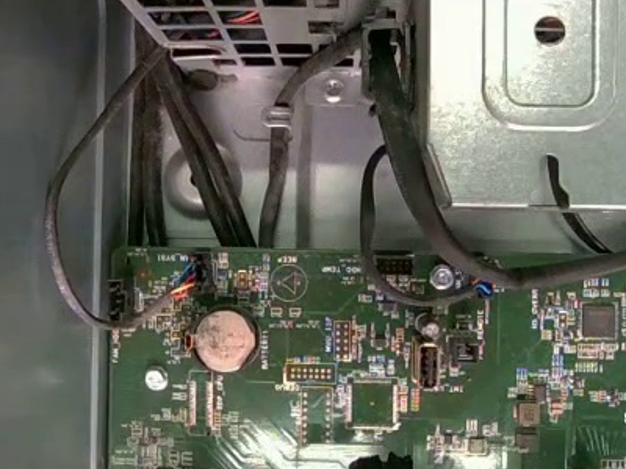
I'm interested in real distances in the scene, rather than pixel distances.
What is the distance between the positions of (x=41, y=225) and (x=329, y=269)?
0.089 m

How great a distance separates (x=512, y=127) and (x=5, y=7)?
120 mm

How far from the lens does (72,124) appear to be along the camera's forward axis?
0.184 meters

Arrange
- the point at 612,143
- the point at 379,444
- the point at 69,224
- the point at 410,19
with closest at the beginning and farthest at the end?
the point at 612,143 → the point at 410,19 → the point at 69,224 → the point at 379,444

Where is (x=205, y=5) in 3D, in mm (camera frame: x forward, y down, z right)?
(161, -59, -28)

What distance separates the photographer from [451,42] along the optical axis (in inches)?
4.91

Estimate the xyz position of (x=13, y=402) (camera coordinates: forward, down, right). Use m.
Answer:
(0.153, 0.042, -0.074)

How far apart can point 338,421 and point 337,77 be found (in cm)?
11.8

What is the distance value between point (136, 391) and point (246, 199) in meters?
0.076

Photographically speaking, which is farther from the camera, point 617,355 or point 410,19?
point 617,355

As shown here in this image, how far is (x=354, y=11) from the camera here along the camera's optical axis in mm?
163

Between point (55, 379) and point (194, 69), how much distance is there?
0.112 m

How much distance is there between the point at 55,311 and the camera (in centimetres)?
17.6

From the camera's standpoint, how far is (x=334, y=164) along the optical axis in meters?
0.221

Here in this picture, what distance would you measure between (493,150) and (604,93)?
0.025 metres

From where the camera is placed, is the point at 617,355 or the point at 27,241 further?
the point at 617,355

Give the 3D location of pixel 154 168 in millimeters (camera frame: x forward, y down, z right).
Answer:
(224, -24, -57)

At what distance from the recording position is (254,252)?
0.207 meters

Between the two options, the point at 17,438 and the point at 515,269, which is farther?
the point at 515,269

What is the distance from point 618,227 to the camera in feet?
0.703

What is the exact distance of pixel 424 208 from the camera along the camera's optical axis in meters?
0.137

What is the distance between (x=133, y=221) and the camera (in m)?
0.220

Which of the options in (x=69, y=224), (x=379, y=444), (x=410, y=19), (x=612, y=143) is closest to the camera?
(x=612, y=143)
